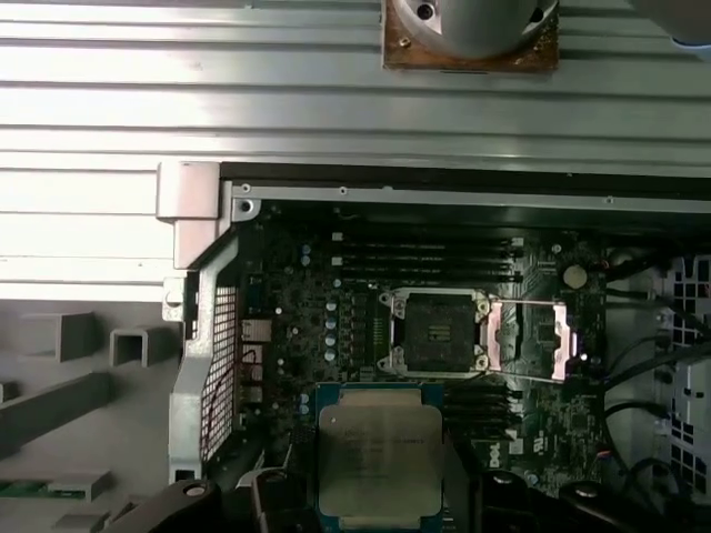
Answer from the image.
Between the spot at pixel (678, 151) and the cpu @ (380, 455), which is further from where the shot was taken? The spot at pixel (678, 151)
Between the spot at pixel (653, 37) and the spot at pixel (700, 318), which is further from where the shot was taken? The spot at pixel (653, 37)
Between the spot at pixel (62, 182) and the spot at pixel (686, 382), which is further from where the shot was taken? The spot at pixel (62, 182)
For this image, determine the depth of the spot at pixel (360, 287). 37 centimetres
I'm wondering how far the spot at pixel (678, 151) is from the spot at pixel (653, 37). 11 centimetres
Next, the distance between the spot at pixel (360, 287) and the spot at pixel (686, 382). 24 centimetres
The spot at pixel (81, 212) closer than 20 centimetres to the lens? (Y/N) N
